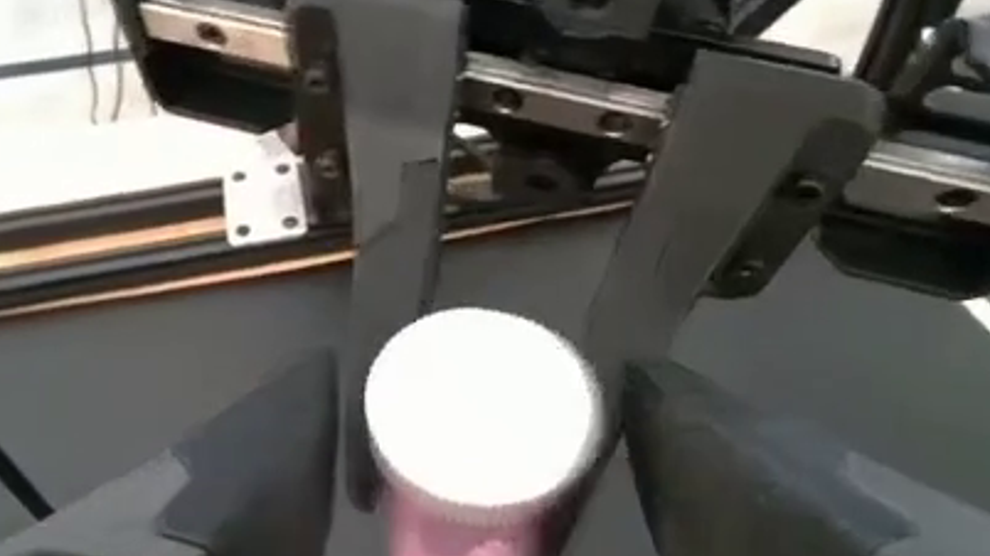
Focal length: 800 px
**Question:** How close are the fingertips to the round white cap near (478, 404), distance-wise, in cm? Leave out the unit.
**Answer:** 1.6

